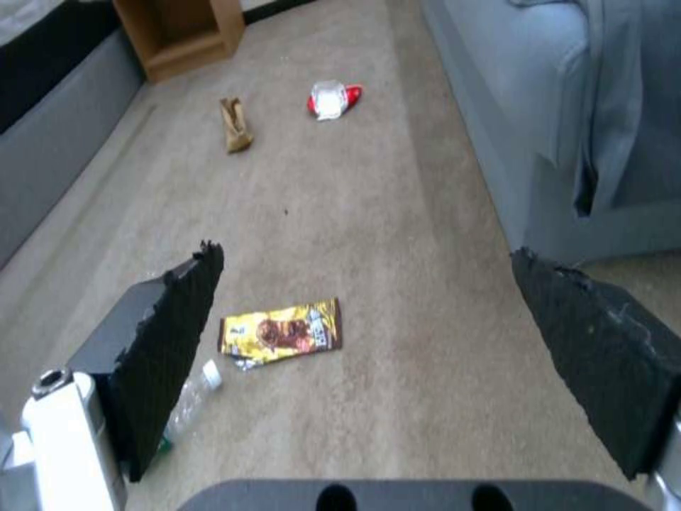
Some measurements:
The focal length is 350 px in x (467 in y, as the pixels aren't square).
[request] Say how far point 159,120 is from the yellow wrapper at 279,333. Answer in inches. Roughly is fine. Use a full sentence.
[reply] Taking depth into account, point 159,120 and the yellow wrapper at 279,333 are 41 inches apart.
[request] Please tell me the depth of the yellow wrapper at 279,333 as seen from the camera. Answer in inches. Roughly is fine. Use a full sentence.
[reply] The distance between the camera and the yellow wrapper at 279,333 comes out to 23 inches.
[request] What's the distance to point 159,120 from the camera position, in inches? Roughly is fine. Use a full sentence.
[reply] From where the picture was taken, point 159,120 is about 51 inches away.
[request] closest to cam between point 48,91 and point 194,32? Use a full sentence.
[reply] Between point 48,91 and point 194,32, the one more in the foreground is point 48,91.
